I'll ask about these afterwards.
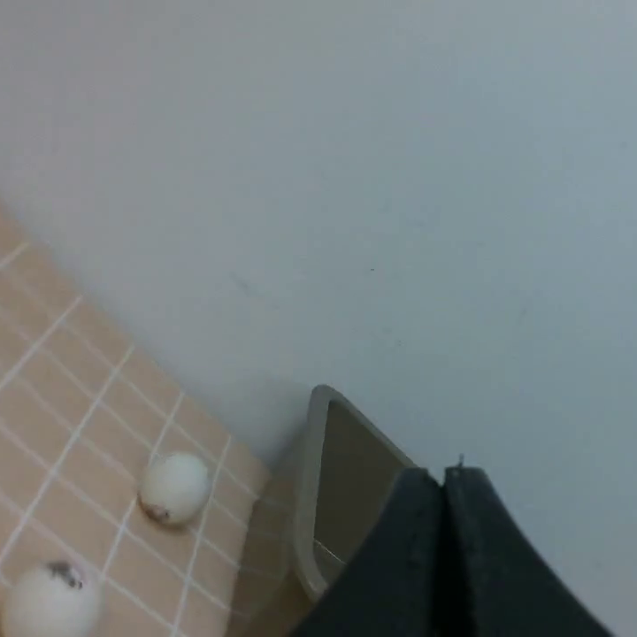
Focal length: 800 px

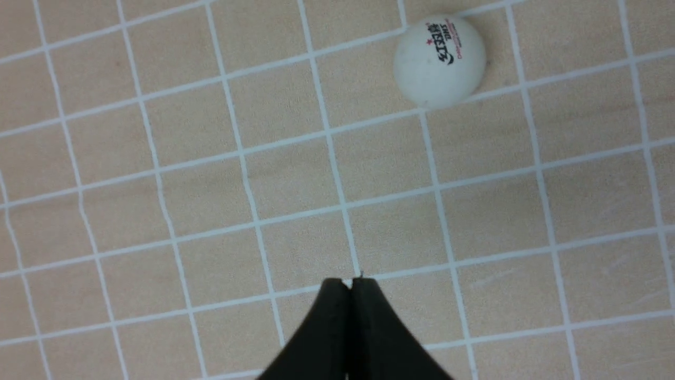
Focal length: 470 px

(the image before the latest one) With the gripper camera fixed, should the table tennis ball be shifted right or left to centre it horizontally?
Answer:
Right.
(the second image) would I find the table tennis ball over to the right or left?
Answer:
Right.
